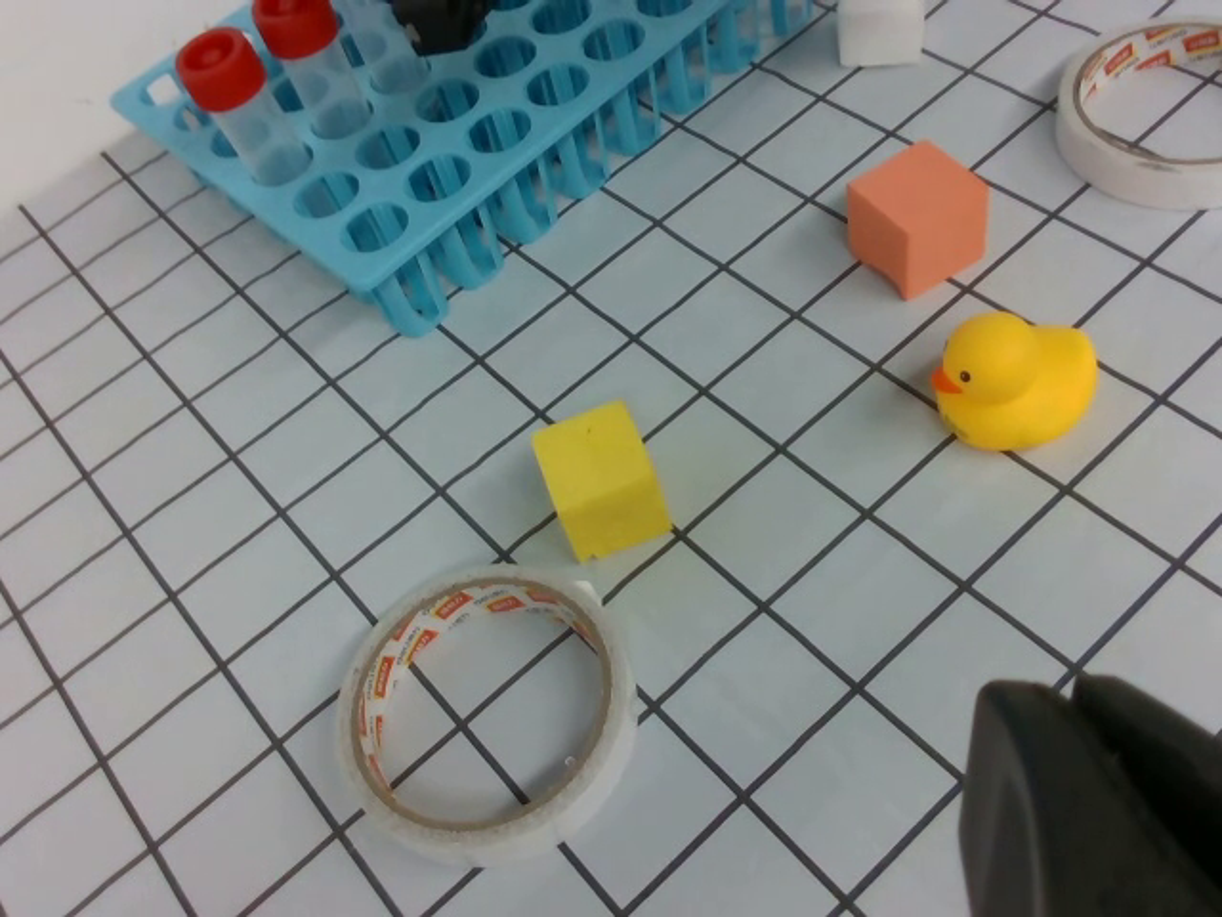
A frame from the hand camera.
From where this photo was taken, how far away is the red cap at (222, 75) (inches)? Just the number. 16.8
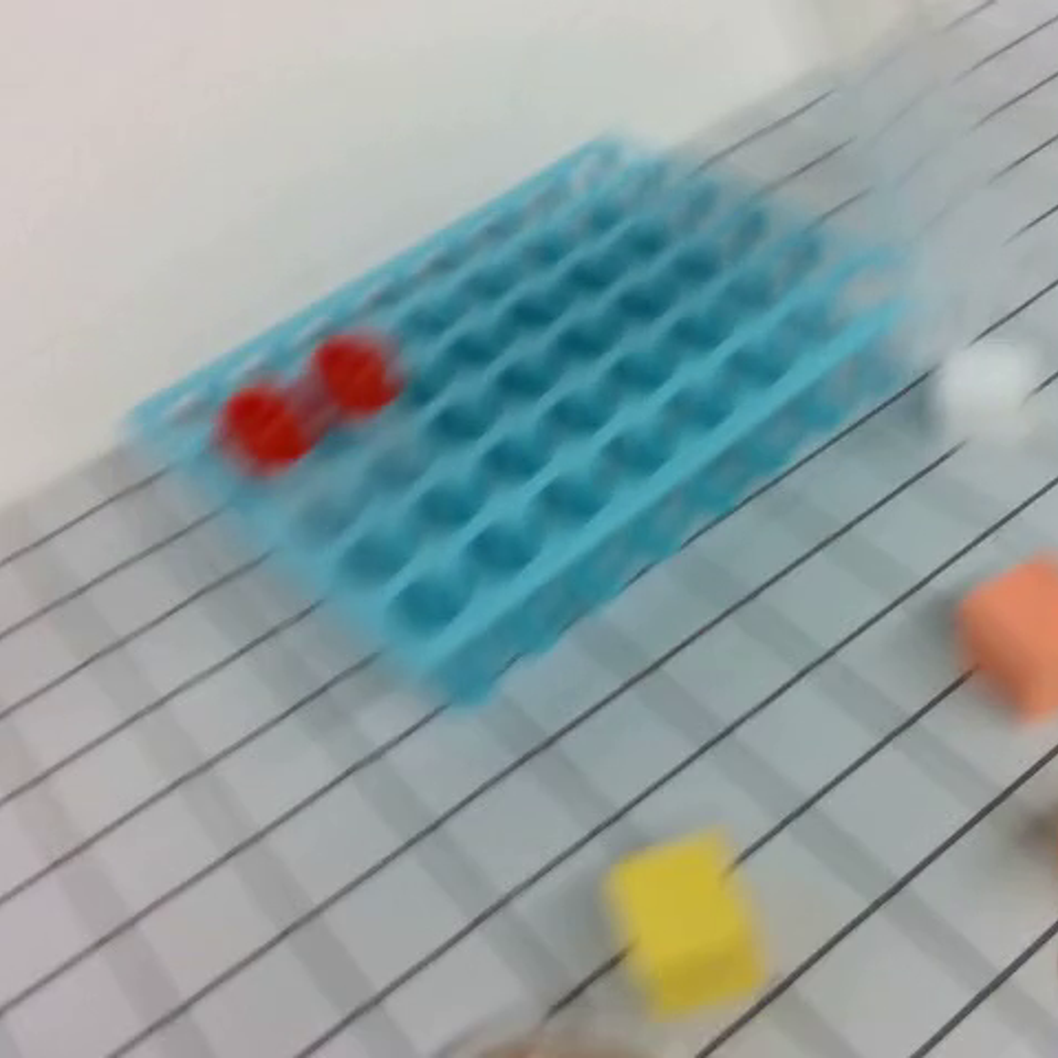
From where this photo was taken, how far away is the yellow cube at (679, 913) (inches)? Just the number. 14.7
